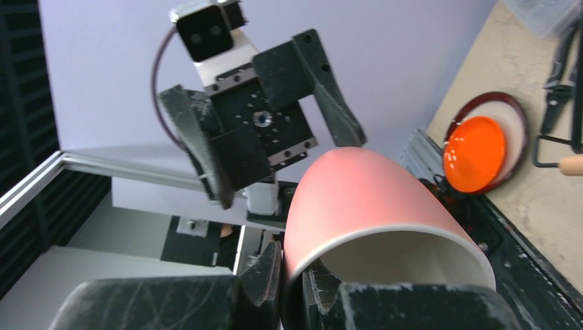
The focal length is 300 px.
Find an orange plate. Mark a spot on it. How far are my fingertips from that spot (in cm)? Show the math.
Where the fingertips would meet: at (292, 242), depth ≈ 14.6 cm
Orange plate: at (474, 152), depth ≈ 58.8 cm
Forward = object depth − fingertip depth = 58.8 − 14.6 = 44.2 cm
Right of the fingertips ≈ 35.6 cm
Down from the fingertips ≈ -6.7 cm
Straight-line distance = √(forward² + right² + down²) = √(44.2² + 35.6² + (-6.7)²) = 57.1 cm
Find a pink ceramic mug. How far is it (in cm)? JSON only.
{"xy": [371, 223], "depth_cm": 10.0}
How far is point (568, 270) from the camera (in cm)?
41.0
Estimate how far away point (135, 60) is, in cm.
67.6
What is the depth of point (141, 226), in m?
3.21
